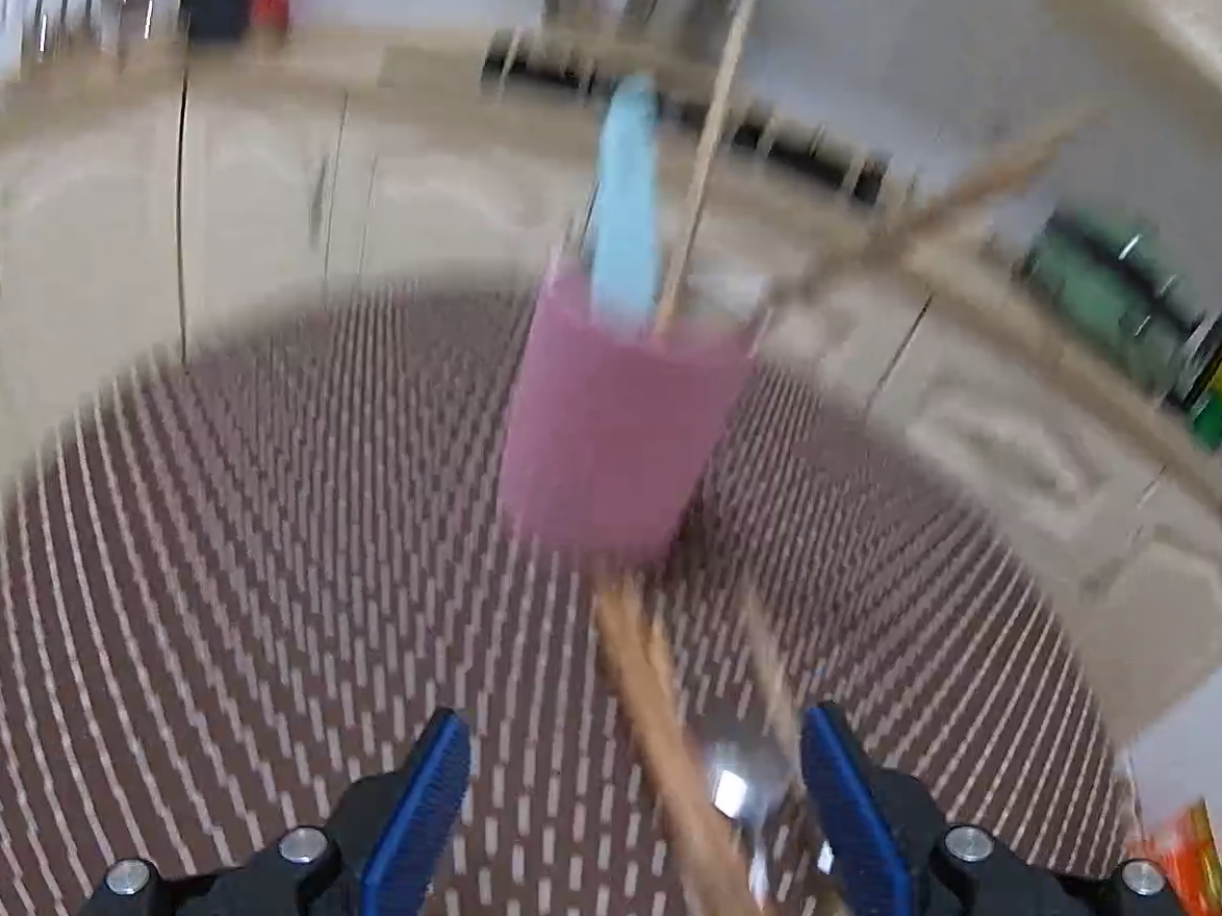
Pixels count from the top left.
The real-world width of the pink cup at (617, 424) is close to 78 millimetres.
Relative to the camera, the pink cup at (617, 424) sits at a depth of 212 millimetres.
